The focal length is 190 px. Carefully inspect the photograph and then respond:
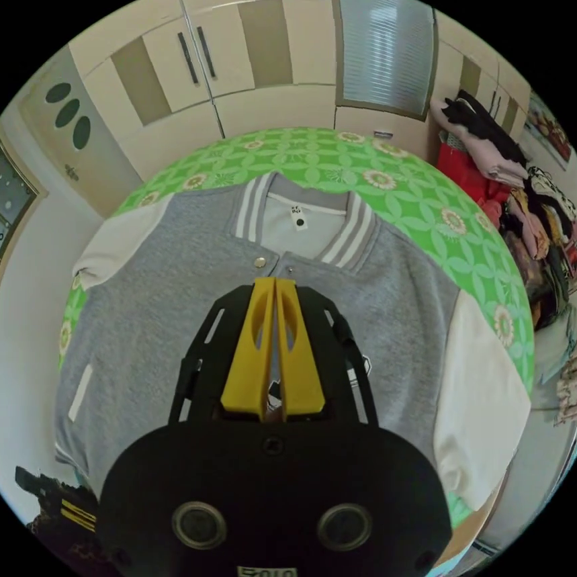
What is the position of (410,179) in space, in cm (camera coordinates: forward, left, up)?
(35.3, -28.8, 26.2)

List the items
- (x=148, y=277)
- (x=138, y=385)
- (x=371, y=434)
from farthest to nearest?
(x=148, y=277) → (x=138, y=385) → (x=371, y=434)

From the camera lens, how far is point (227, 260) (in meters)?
0.26

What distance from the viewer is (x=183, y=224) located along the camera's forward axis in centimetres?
30.5

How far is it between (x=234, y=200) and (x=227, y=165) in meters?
0.19

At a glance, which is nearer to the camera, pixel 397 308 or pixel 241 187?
pixel 397 308

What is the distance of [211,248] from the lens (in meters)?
0.27

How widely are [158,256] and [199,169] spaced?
0.979ft

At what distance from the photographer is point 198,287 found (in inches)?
9.61

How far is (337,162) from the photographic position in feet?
1.24

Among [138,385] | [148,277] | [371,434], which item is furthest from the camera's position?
[148,277]

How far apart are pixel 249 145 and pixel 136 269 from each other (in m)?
0.45

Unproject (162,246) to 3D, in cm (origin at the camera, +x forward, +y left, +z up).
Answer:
(28.6, 22.4, 7.9)

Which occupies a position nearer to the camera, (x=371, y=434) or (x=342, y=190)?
(x=371, y=434)

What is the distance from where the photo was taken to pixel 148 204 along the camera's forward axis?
377 mm

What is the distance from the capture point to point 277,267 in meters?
0.25

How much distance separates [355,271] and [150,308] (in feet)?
0.99

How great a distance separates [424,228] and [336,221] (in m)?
0.17

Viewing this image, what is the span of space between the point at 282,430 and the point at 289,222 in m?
0.28

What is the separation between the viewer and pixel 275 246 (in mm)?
272

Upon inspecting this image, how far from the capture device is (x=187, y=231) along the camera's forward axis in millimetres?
296

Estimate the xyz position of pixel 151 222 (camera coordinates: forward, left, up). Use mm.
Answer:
(316, 282, 144)

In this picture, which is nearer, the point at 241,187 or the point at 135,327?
the point at 135,327
